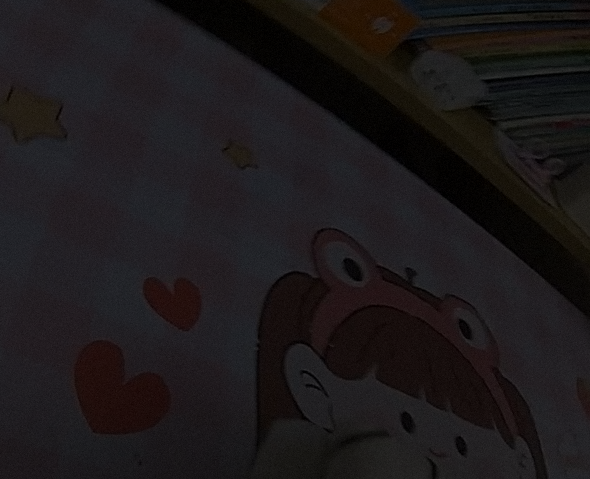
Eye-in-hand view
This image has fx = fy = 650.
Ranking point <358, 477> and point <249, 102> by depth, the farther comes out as point <249, 102>.
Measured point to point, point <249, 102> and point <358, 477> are 25 cm apart.
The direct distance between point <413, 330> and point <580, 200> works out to 26 cm.
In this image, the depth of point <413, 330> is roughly 32 cm.
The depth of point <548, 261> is 53 cm.
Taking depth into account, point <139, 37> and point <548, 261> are 38 cm apart.
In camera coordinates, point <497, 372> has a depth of 35 cm.
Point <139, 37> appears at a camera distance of 33 cm.
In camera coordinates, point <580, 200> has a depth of 50 cm.
